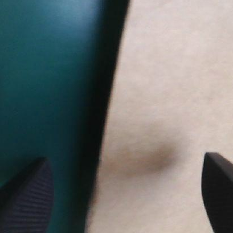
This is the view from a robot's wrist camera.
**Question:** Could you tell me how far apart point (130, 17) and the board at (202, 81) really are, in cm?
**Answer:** Around 4.8 centimeters.

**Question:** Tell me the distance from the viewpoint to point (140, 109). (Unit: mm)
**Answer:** Around 119 millimeters.

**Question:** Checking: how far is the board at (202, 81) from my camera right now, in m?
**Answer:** Around 0.127 meters.

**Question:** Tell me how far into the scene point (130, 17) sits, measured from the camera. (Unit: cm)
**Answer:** Around 9.8 centimeters.

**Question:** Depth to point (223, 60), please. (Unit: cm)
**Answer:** Around 12.6 centimeters.

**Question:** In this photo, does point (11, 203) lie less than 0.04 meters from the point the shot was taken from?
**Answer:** No.

